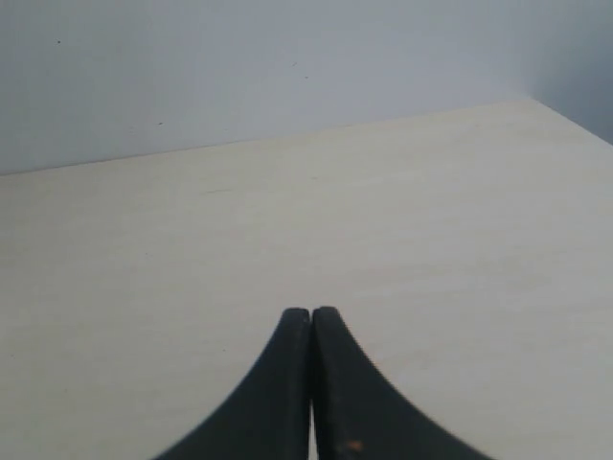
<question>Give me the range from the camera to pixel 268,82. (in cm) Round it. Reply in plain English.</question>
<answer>Pixel 268,82 lies at roughly 64 centimeters from the camera.</answer>
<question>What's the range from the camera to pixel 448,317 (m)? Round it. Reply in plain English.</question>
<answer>From the viewpoint of this photo, pixel 448,317 is 0.35 meters away.</answer>
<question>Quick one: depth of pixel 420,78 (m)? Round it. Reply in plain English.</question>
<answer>Along the camera's viewing axis, pixel 420,78 is 0.66 meters out.</answer>
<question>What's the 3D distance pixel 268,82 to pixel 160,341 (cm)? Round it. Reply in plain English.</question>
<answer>The actual distance between pixel 268,82 and pixel 160,341 is close to 40 centimeters.</answer>
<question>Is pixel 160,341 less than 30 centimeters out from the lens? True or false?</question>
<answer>false</answer>
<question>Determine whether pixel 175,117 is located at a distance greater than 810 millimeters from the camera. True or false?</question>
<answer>false</answer>
